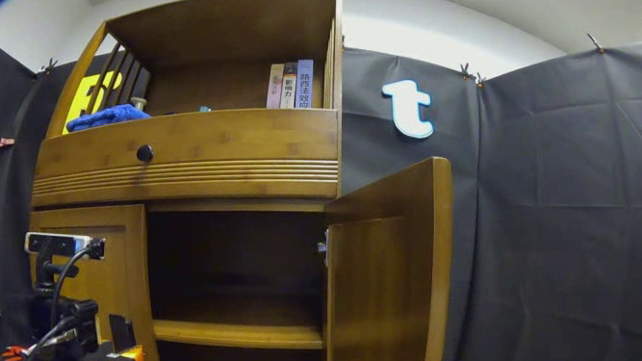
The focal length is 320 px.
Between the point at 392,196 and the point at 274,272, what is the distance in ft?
2.089

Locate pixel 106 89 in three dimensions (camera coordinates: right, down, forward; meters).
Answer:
(-0.543, -0.307, 0.631)

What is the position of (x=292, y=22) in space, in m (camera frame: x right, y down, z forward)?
(-0.076, -0.462, 0.691)

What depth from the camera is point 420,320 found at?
142 mm

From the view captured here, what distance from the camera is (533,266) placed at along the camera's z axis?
763mm

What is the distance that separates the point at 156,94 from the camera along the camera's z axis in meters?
0.825

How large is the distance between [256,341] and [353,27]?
1313 millimetres

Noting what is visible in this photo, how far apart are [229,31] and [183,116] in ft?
1.414

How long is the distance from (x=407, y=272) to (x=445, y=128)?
1054 millimetres

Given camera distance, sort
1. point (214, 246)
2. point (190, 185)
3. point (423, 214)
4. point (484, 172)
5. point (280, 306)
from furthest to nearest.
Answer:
point (484, 172) > point (214, 246) > point (280, 306) > point (190, 185) > point (423, 214)

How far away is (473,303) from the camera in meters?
0.937

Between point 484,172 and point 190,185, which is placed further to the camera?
point 484,172

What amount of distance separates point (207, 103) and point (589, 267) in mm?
1195

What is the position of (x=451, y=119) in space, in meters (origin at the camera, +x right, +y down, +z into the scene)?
(0.492, -0.288, 1.107)

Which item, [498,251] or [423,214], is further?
[498,251]

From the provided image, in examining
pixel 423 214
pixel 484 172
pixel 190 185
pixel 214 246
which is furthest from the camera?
pixel 484 172

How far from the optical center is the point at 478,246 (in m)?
0.994

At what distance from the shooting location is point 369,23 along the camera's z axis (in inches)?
47.27

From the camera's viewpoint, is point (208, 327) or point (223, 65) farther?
point (223, 65)

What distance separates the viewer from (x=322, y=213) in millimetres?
443

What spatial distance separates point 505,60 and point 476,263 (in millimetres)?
1160

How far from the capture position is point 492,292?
879mm

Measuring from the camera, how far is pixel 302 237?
0.790 meters
